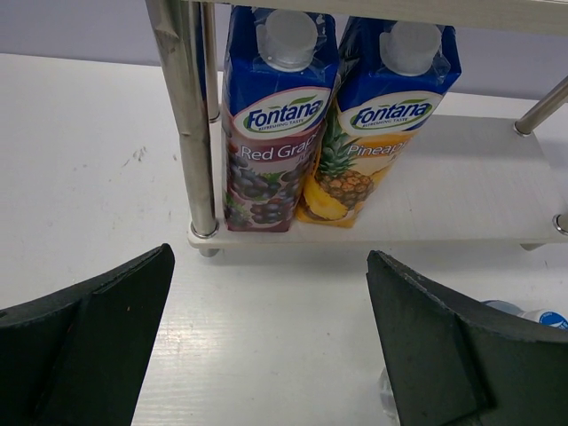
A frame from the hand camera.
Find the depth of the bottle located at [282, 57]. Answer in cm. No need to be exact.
19

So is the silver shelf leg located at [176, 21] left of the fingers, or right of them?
left

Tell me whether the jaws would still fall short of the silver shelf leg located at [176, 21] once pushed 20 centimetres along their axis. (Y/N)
N

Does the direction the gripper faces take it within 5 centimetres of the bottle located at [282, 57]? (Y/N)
Y

